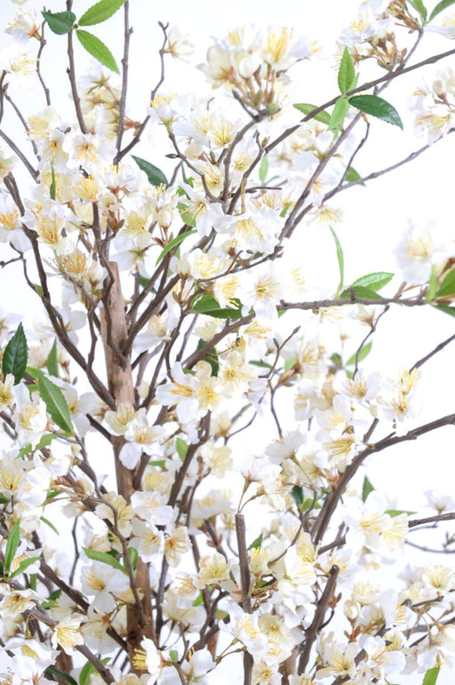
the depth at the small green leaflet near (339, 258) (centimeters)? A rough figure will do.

91 cm

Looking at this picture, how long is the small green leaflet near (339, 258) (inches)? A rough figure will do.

2 in

